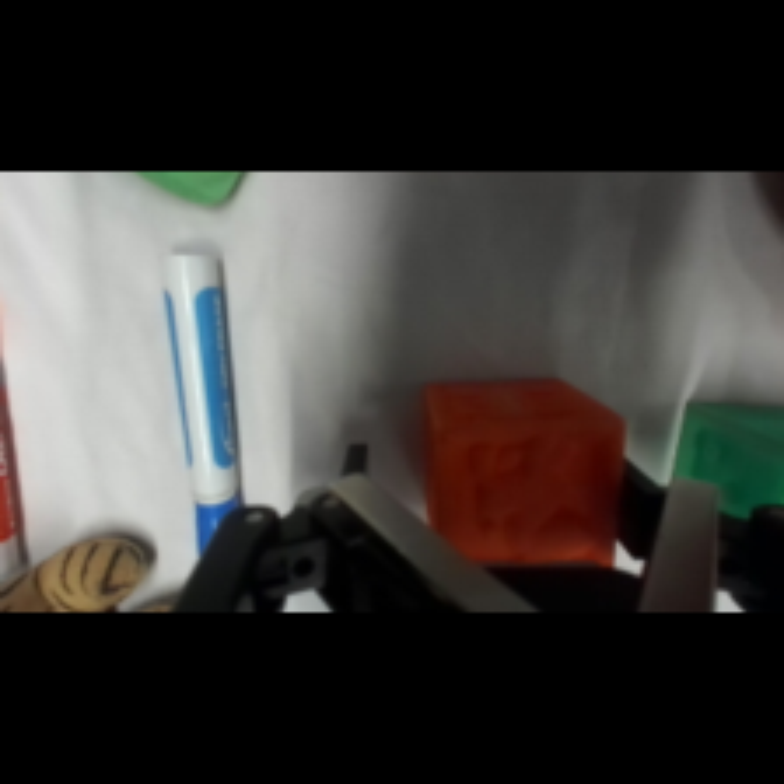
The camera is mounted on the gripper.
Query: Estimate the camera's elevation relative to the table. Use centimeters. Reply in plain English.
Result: The camera is at 16.6cm.
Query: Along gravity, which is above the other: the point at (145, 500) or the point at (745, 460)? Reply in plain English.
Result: The point at (745, 460) is higher.
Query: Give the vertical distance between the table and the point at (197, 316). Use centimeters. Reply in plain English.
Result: It's 1.5cm up.
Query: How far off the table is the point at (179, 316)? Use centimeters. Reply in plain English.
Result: Its height is 1.6cm.
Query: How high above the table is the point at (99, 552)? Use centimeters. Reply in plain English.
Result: It's 1.6cm up.
